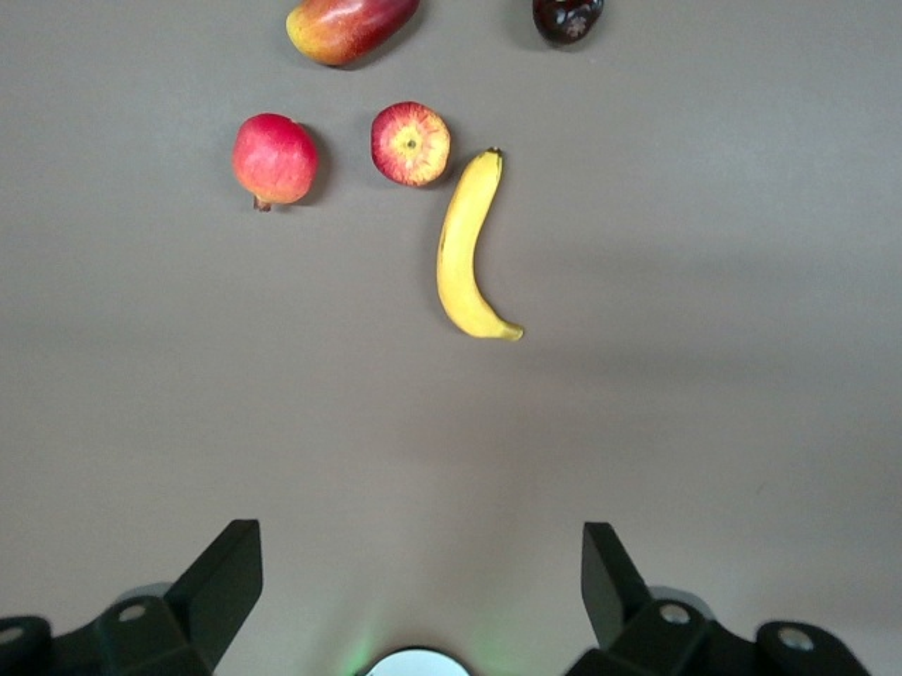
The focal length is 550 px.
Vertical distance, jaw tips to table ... 42.7 centimetres
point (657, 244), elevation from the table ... 0.0 centimetres
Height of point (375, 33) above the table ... 4.2 centimetres
